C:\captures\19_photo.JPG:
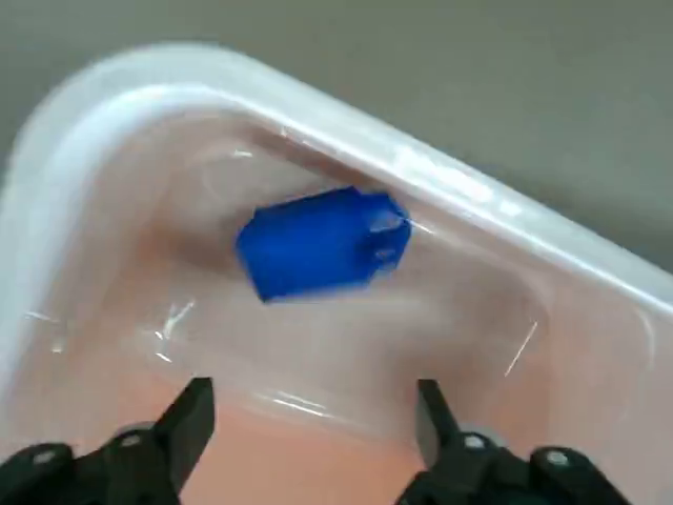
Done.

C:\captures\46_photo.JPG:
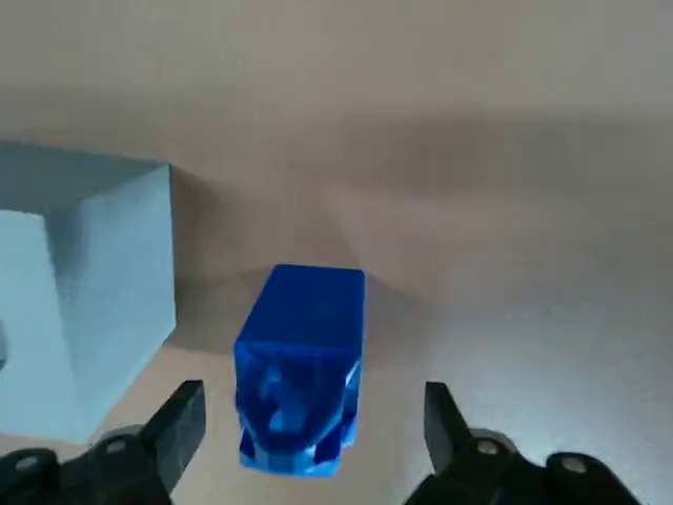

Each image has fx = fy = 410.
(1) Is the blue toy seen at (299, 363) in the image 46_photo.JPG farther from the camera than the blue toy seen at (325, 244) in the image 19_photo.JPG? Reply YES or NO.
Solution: NO
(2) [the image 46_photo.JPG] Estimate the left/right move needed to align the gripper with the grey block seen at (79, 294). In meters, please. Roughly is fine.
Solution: 0.08 m left
